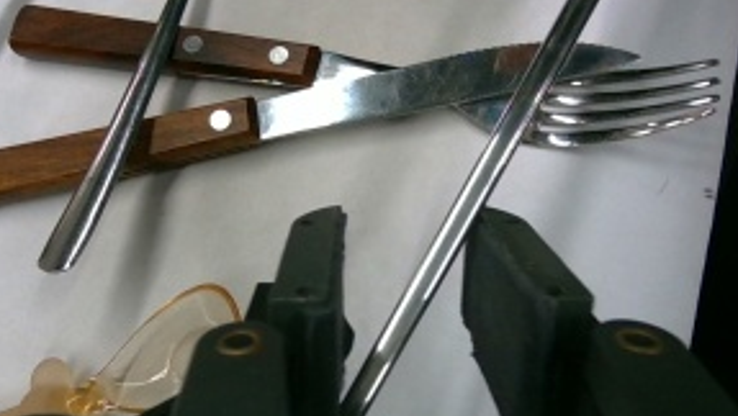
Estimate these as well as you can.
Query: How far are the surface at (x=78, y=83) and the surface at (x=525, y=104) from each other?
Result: They're about 14.4 centimeters apart.
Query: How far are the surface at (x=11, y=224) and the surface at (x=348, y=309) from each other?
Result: They're about 10.2 centimeters apart.
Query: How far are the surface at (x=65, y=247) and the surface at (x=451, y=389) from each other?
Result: They're about 9.9 centimeters apart.
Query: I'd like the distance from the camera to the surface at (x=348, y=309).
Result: 14.6 centimeters.
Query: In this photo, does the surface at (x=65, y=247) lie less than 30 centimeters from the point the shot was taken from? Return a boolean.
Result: True
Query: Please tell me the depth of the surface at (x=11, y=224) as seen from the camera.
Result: I'd say 16.0 centimeters.
